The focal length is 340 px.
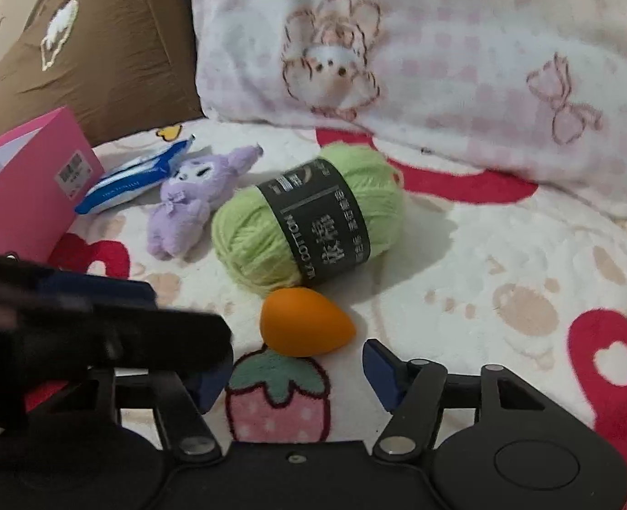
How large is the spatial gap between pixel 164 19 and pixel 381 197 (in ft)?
1.185

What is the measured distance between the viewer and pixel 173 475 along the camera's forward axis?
0.154 ft

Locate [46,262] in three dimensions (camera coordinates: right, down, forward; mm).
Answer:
(-267, 3, 269)

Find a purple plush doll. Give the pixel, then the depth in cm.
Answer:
(193, 202), 24.4 cm

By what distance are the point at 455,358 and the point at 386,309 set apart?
0.049 m

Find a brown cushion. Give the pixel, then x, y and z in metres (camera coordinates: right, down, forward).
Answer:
(93,46), at (-0.278, -0.275, 0.315)

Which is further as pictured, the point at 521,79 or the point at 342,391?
the point at 521,79

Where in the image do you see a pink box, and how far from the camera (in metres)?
[20,188], 0.233 metres

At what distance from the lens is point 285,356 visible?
18.2cm

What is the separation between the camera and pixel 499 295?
18.8 cm

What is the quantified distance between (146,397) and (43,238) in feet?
0.990

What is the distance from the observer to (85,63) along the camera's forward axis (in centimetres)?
32.5

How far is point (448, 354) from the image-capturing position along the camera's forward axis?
17.0 centimetres

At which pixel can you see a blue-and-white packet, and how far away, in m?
(134, 179), 0.274 m

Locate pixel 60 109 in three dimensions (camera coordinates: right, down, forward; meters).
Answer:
(-0.266, -0.161, 0.270)

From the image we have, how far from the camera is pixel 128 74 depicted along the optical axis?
335 mm

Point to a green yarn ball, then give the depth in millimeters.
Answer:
[312,220], 168 millimeters

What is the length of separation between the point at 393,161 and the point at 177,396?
0.858ft

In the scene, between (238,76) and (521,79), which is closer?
(521,79)

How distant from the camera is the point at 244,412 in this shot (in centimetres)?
16.3

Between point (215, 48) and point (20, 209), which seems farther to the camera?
point (215, 48)

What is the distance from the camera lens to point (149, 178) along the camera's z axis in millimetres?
273
